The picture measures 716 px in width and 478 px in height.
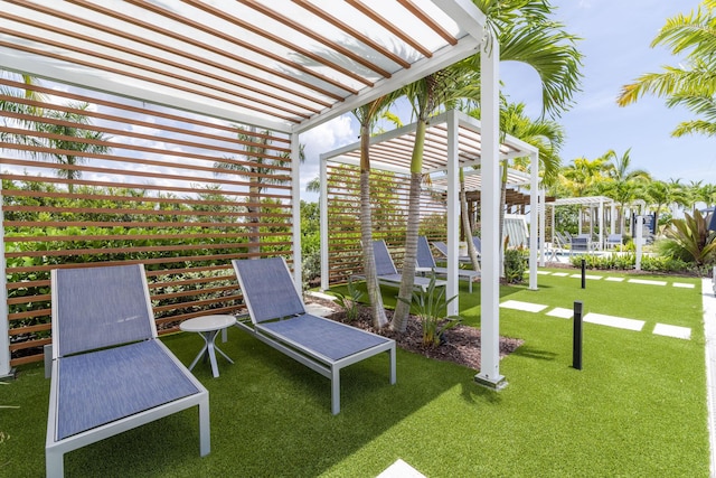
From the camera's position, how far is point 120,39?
140 inches

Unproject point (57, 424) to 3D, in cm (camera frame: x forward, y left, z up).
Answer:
(197, 188, -116)

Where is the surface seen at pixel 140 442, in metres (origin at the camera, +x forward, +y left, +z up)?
(2.55, 1.77, -1.65)

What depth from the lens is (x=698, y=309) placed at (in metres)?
6.08

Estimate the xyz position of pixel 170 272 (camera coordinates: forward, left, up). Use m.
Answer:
(4.96, 2.96, -0.53)

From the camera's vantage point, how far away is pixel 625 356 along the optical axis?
13.1ft

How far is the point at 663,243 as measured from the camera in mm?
11836

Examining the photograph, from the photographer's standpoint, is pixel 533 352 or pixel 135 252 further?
pixel 135 252

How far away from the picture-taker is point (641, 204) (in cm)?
2630

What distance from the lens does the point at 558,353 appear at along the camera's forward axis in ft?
13.6

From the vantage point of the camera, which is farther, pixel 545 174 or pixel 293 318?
pixel 545 174

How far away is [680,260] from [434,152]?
9901mm

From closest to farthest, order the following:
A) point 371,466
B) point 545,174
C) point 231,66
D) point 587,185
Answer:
point 371,466 → point 231,66 → point 545,174 → point 587,185

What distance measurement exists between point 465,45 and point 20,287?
605 cm

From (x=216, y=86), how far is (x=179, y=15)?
4.98ft

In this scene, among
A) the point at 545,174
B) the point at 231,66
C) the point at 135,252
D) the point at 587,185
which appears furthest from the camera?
the point at 587,185

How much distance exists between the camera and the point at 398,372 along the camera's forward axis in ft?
12.2

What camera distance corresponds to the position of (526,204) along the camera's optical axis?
2016 centimetres

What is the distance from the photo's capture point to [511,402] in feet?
9.93

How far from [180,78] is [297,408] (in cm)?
445

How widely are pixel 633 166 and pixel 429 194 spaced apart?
107ft

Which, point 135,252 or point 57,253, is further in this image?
point 135,252

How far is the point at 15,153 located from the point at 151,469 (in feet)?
22.6
